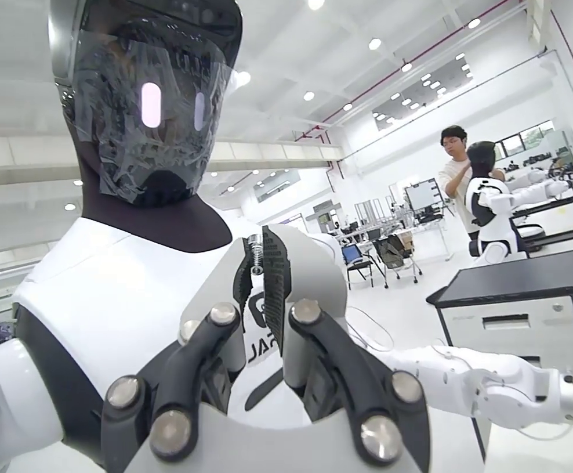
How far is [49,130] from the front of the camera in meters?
3.732

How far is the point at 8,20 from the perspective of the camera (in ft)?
8.031

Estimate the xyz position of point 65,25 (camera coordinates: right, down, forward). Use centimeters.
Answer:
(-17.6, -16.8, 21.1)

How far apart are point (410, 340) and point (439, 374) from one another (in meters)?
2.357

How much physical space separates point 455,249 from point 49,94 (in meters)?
5.837

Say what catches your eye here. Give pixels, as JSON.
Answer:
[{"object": "small screw", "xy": [254, 253]}]

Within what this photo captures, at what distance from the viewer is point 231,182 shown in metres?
6.261

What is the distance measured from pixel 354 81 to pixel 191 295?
20.458ft

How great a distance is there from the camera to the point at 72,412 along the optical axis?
193 mm

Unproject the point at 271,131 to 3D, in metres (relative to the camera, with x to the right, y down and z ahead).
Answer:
(-0.376, -2.210, 5.994)

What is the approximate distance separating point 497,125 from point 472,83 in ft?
2.898

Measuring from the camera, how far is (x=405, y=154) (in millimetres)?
5996

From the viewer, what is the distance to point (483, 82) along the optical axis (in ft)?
15.996

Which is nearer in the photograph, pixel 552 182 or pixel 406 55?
pixel 552 182

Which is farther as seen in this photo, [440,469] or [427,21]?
[427,21]

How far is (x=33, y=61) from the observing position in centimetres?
292.8

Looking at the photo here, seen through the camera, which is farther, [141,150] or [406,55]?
[406,55]

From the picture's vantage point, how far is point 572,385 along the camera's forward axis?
0.356 meters
